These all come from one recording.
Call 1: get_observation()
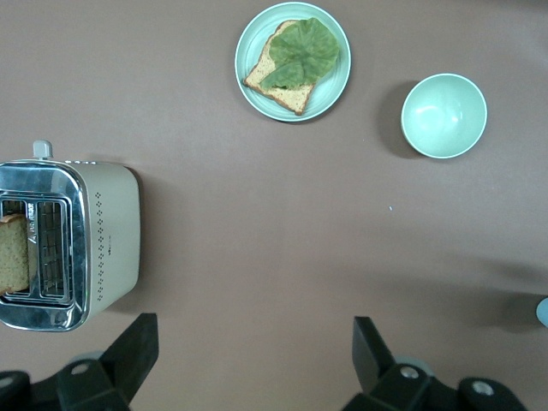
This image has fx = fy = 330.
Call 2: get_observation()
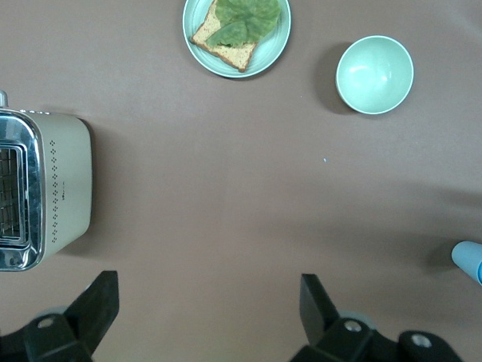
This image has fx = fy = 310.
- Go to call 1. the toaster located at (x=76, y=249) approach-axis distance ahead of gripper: 11.7 inches.
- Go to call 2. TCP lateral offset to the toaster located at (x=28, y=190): Left 11.4 inches.
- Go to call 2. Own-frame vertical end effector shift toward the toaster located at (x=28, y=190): Up.
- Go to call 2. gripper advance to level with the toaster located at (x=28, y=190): 11.6 inches.
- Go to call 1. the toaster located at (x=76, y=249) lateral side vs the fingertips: Left.
